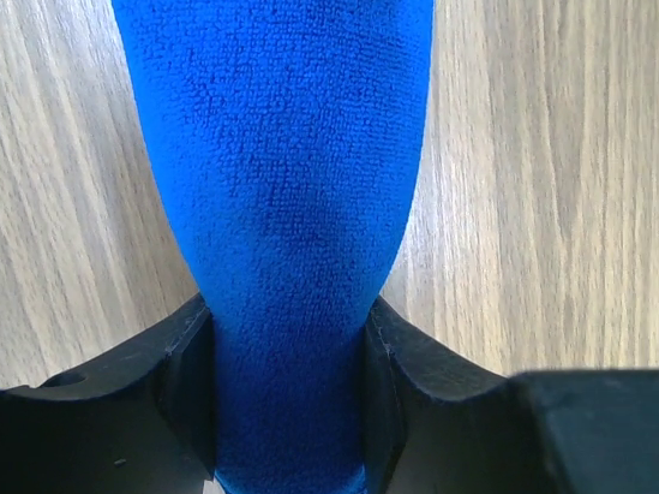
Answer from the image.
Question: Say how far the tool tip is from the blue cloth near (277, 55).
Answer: 8.0 cm.

